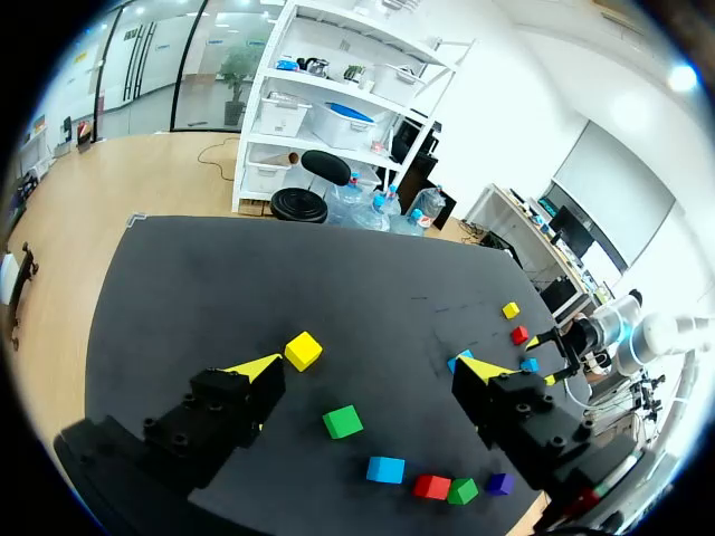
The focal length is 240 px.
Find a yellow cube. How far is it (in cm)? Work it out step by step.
Location: (303, 350)
Opposite edges: (291, 340), (313, 362)
Span in the image = sqrt((313 - 291)^2 + (362 - 340)^2) = 31 px
Physical span ≈ 3.3 cm
Depth = focal length * physical span / span in the image = 240 * 3.3 / 31 = 25.5 cm
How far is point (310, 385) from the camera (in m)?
0.247
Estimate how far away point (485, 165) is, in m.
2.360
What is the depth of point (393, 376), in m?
0.299
